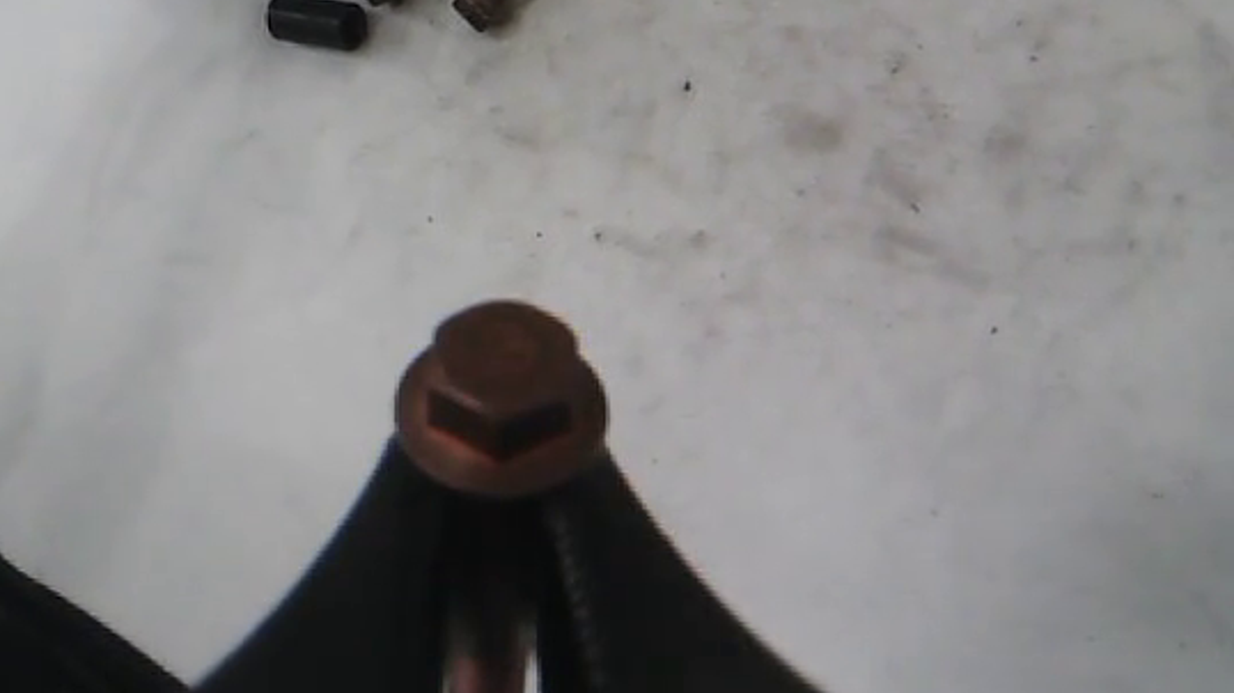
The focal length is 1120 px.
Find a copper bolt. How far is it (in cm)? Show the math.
Position in the image: (501, 402)
Endpoints: (405, 450), (586, 360)
Size in the image = sqrt((586 - 405)^2 + (450 - 360)^2) = 202 px
Real size: about 1.9 cm
Distance = focal length * real size / size in the image = 1120 * 1.9 / 202 = 10.5 cm
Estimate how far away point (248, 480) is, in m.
0.398
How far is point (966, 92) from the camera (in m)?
0.318
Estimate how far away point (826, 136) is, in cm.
33.3
